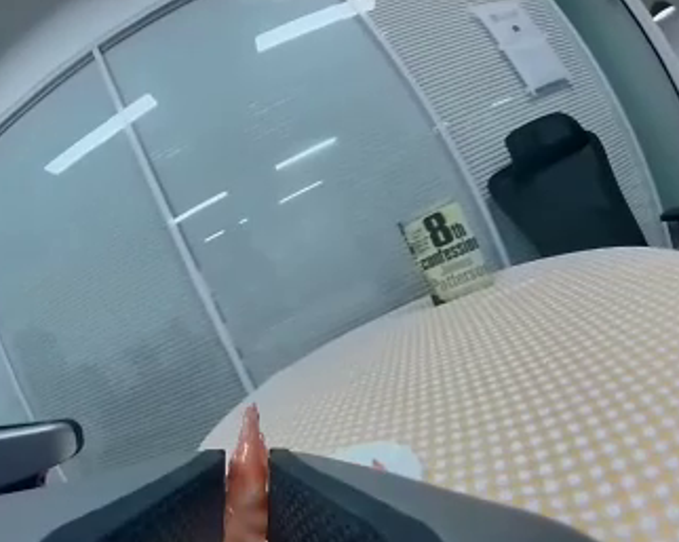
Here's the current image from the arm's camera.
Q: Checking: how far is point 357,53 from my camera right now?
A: about 122.6 centimetres
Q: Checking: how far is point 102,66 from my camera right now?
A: about 105.3 centimetres
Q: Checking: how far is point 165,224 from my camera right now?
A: about 108.7 centimetres
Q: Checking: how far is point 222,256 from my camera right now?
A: about 111.9 centimetres
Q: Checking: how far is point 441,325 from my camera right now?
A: about 74.1 centimetres
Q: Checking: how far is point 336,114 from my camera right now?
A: about 120.1 centimetres
